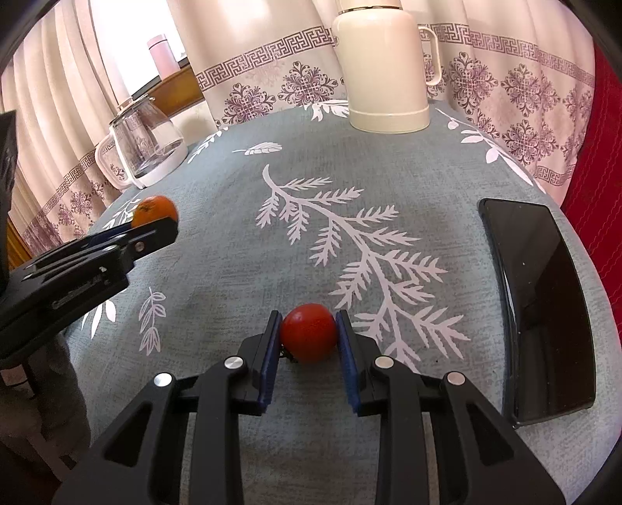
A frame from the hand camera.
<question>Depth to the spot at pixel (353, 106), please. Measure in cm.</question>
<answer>Somewhere near 29.1 cm.</answer>
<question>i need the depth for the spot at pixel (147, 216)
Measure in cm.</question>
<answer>I'd estimate 13.4 cm.</answer>
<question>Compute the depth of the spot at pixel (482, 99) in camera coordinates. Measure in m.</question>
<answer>Looks like 0.383 m.</answer>
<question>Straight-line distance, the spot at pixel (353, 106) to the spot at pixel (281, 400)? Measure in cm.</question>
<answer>My estimate is 35.1 cm.</answer>
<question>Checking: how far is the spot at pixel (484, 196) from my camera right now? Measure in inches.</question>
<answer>Maybe 6.4 in.</answer>
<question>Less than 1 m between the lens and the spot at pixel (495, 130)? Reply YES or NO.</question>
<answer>YES</answer>
